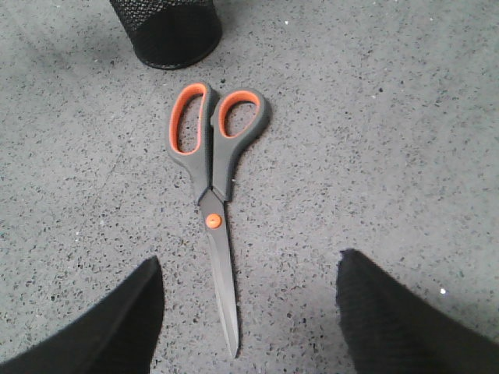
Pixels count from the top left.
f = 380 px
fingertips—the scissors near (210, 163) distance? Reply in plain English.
Approximately 16.3 cm.
